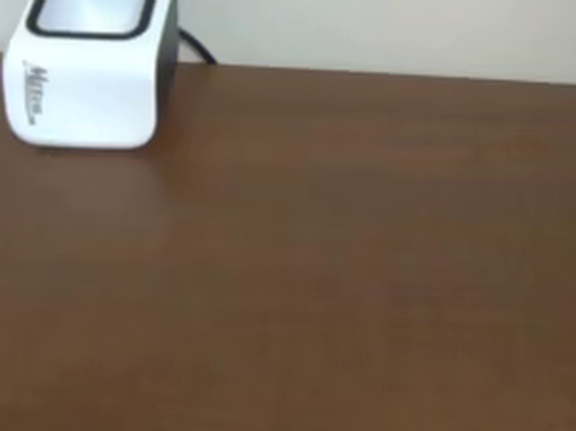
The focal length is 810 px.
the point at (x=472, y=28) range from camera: 593 mm
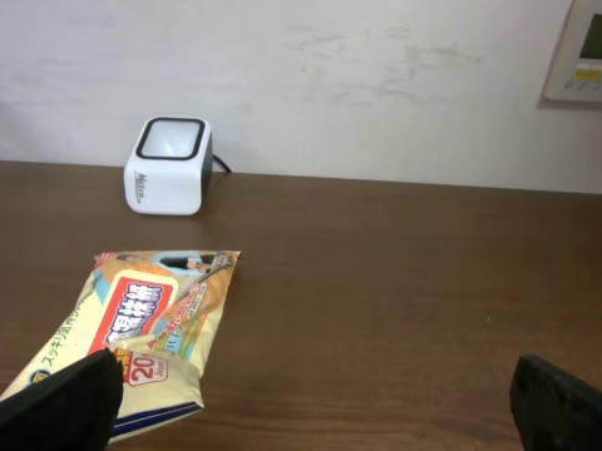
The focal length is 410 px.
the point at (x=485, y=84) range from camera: 550 mm
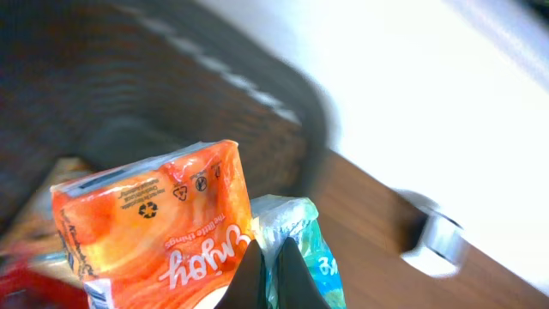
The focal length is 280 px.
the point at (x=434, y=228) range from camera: 599 mm
